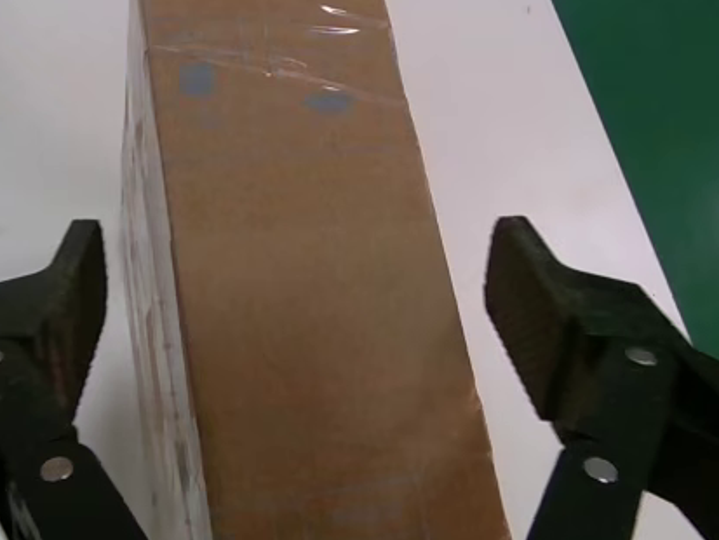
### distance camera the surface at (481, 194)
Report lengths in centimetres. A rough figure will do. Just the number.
42

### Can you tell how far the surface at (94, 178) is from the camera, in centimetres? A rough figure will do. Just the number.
35

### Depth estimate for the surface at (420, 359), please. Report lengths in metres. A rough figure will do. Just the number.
0.14

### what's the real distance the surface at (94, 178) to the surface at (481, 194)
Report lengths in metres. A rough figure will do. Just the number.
0.20

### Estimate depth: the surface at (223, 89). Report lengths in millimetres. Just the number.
148

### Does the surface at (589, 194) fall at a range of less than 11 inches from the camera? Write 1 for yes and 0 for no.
0

